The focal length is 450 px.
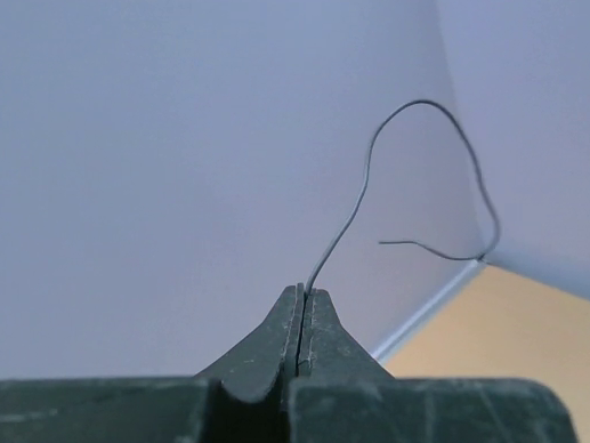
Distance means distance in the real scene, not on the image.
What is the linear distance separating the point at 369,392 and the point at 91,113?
54.1cm

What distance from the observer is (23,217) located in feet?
1.632

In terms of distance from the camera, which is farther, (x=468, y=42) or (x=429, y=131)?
(x=429, y=131)

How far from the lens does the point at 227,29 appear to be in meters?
0.562

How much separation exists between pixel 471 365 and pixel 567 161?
0.383 metres

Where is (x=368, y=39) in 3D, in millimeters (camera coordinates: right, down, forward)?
(110, -272, 675)

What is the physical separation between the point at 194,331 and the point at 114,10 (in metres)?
0.415

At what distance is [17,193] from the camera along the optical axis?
489mm

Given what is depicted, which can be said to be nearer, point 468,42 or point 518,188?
point 468,42

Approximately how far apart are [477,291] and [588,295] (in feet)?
0.668

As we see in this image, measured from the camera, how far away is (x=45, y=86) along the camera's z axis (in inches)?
18.81

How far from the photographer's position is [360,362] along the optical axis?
8.2cm

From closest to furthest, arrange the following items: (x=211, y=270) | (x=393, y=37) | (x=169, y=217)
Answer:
(x=169, y=217) < (x=211, y=270) < (x=393, y=37)

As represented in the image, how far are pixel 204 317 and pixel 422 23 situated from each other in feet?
1.890

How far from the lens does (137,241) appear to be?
57.2 cm

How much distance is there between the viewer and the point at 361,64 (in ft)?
2.232

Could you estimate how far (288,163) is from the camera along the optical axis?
2.163 feet

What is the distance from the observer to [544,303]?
81.3cm

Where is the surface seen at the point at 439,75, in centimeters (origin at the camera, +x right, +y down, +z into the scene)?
(25.3, -25.3, 77.4)

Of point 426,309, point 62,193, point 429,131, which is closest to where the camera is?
point 62,193

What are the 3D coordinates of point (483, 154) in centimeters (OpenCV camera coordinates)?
(35.8, -12.7, 83.1)

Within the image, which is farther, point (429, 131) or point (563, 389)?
point (429, 131)

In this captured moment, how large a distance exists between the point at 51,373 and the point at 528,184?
0.800 metres
